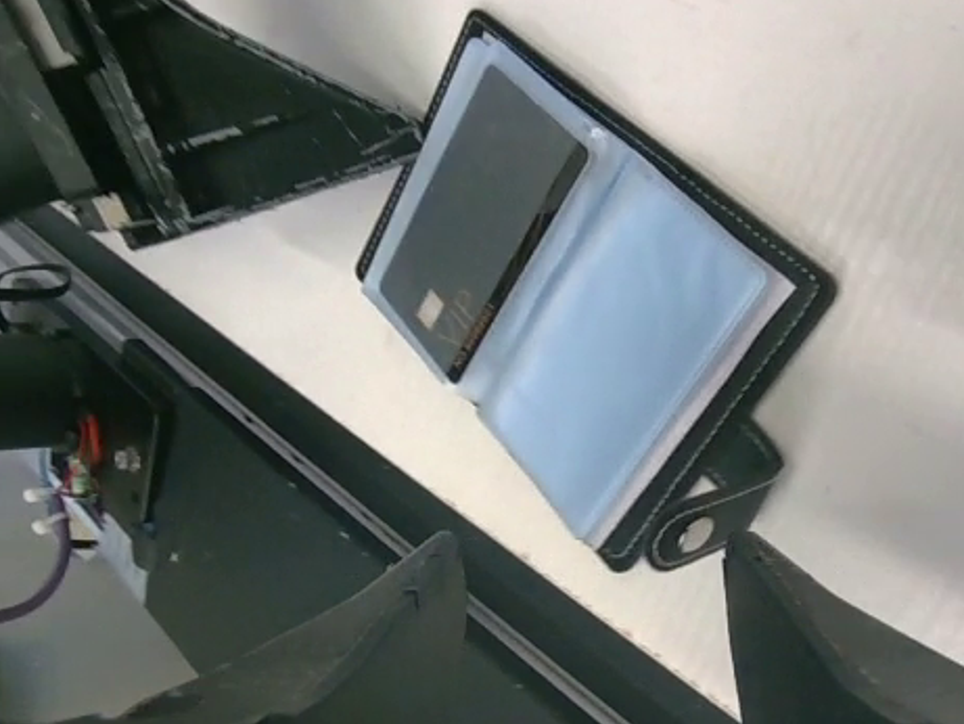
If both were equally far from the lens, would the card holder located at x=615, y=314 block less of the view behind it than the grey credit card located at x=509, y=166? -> no
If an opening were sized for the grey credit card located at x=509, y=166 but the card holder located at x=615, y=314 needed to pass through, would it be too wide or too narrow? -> too narrow
